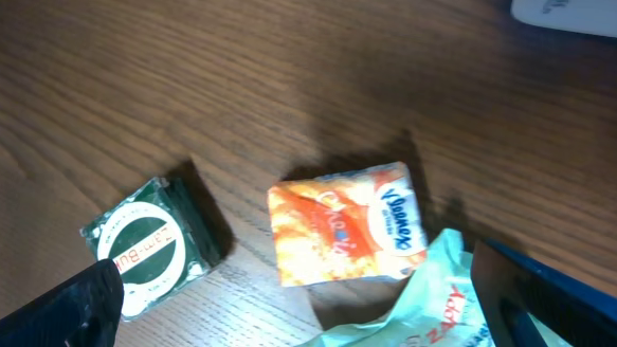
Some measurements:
Prompt: Is the orange packet @ (348, 234) currently positioned left of the claw?
Response: No.

Prompt: Considering the location of the teal packet @ (151, 235), what displacement along the camera's left/right, up/down and forward/back would the pale green wipes packet @ (435, 316) need to reach it?
Response: Left: 0.147 m, up: 0.031 m and forward: 0.033 m.

Prompt: is the orange packet @ (348, 234) down or up from the pale green wipes packet @ (435, 316) in the frame
Response: Up.

